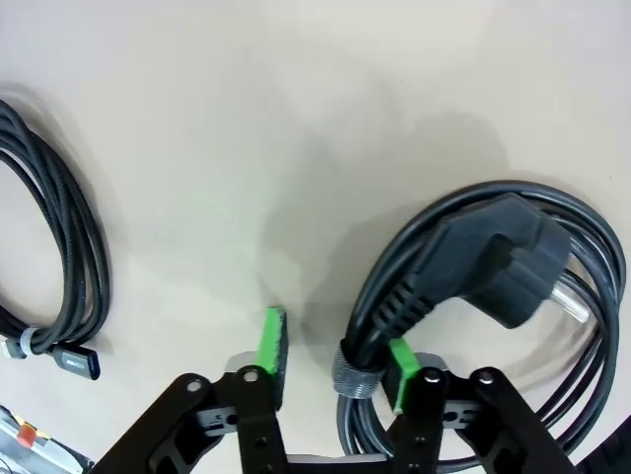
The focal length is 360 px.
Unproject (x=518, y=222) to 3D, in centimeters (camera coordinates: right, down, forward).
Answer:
(6.5, -0.7, 10.4)

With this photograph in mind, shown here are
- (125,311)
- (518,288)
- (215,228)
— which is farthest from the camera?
(125,311)

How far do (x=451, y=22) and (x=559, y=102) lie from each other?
50 millimetres

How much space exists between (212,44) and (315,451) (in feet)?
0.739

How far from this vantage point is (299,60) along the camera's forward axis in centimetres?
10.7

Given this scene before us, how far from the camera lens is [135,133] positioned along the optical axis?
12.1cm

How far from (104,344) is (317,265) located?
0.138 m

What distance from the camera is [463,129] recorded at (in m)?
0.112

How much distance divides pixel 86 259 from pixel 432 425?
0.508ft

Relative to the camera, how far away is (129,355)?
177 millimetres

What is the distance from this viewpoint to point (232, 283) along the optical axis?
5.83 inches

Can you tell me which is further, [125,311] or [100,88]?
[125,311]

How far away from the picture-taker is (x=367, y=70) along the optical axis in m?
0.107

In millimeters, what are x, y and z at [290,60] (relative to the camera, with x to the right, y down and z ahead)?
(-9, -61, 107)

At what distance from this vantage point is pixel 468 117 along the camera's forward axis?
0.110 metres

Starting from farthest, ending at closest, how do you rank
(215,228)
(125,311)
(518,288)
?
(125,311) > (215,228) > (518,288)

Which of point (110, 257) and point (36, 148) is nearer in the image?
point (36, 148)

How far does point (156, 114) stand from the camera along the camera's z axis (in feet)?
0.386

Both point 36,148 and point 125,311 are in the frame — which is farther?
point 125,311

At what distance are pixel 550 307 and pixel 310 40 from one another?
0.152 metres

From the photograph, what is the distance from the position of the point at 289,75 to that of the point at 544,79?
9.1cm

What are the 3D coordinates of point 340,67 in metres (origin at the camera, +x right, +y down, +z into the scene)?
(0.008, -0.058, 0.107)

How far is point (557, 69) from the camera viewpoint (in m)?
0.097
